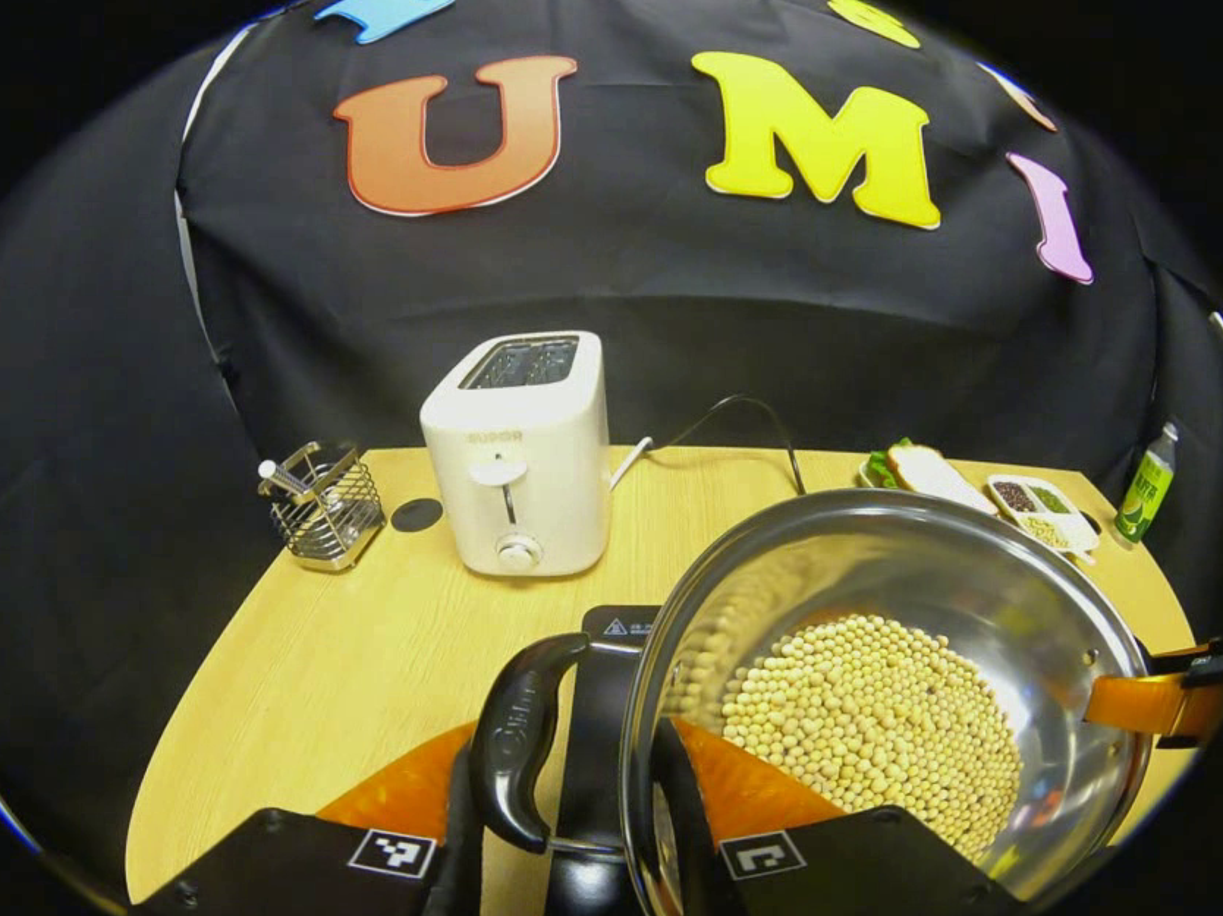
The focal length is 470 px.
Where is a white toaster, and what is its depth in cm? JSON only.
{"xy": [515, 418], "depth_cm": 27.0}
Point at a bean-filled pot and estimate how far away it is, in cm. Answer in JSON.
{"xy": [880, 648], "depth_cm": 20.7}
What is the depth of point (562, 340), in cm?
39.3
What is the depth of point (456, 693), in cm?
27.3
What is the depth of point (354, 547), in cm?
36.4
